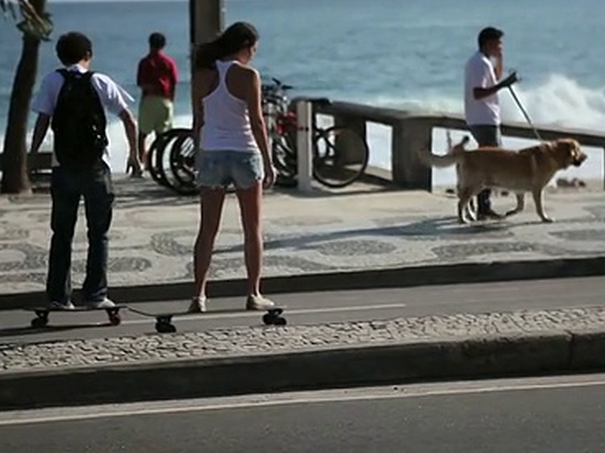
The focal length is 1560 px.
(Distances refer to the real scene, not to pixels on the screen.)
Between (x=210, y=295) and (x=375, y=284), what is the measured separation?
127 cm

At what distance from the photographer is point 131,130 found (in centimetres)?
980

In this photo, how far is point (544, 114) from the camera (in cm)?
6017

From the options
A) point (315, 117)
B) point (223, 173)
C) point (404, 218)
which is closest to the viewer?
point (223, 173)

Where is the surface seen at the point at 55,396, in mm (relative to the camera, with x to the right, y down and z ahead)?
(-1264, 868, 8004)

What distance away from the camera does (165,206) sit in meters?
16.1

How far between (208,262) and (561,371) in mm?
2585

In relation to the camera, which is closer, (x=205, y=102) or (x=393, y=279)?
(x=205, y=102)

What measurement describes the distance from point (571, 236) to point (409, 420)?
616cm

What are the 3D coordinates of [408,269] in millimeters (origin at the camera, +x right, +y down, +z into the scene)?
(802, 326, 11897)

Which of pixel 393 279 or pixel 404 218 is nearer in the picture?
pixel 393 279

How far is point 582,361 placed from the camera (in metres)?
8.59

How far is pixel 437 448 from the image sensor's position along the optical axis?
6978 millimetres

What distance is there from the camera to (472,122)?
578 inches

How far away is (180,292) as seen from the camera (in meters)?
11.5

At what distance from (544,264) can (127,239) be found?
3.72m

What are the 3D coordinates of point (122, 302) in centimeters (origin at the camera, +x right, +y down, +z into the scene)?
(-130, 55, 1133)

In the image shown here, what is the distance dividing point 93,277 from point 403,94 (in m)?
60.2

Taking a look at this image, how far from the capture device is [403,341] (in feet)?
27.8

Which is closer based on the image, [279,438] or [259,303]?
[279,438]

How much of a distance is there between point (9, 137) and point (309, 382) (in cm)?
1057

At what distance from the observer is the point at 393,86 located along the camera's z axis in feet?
236

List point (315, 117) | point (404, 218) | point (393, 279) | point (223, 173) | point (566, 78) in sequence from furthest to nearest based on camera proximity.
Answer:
point (566, 78), point (315, 117), point (404, 218), point (393, 279), point (223, 173)
